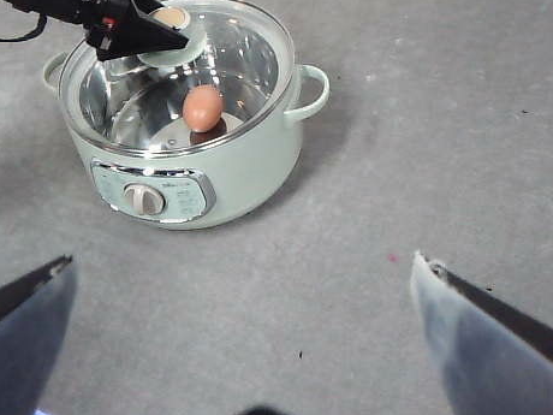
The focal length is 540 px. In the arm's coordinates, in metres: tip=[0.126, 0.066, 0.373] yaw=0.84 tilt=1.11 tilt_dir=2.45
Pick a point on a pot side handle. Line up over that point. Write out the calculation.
Pot side handle: at (308, 71)
Spot straight below the gripper: below the image
Error right in the image ≈ 0.036 m
Error up in the image ≈ 0.366 m
Image right, in the arm's axes = (cos(yaw), sin(yaw)) = (cos(0.84), sin(0.84)) = (0.667, 0.745)
Image up, in the arm's axes = (-sin(yaw), cos(yaw)) = (-0.745, 0.667)
Move = error right × image right + error up × image up = 0.036 × (0.667, 0.745) + 0.366 × (-0.745, 0.667) = (-0.249, 0.271) m
Target = tip + move = (0.126, 0.066) + (-0.249, 0.271) = (-0.123, 0.337) m
Distance to move = √((-0.249)² + 0.271²) = 0.368 m
Lined up to begin with (within 0.02 m)? 0.368 ≥ 0.02, so no
